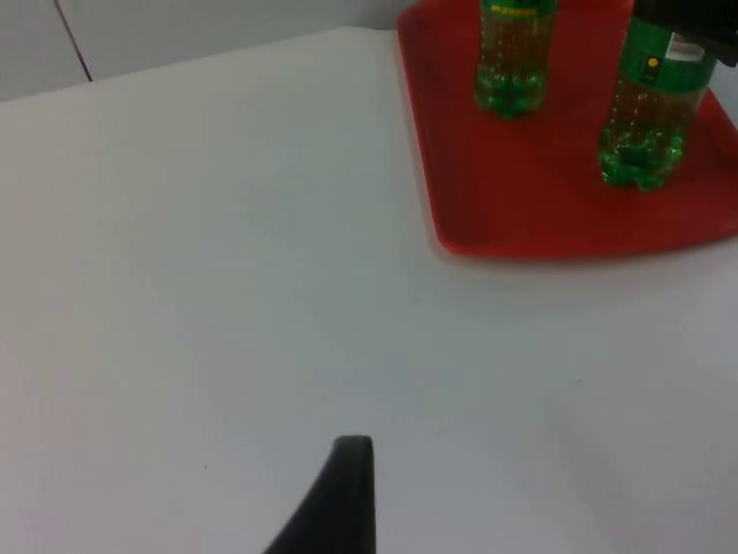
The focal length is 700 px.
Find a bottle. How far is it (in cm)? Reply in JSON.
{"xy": [511, 77], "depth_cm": 59.8}
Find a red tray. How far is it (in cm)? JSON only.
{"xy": [516, 189], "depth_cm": 56.6}
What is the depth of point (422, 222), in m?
0.554
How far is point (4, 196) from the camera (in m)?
0.604
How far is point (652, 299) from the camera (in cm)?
49.2
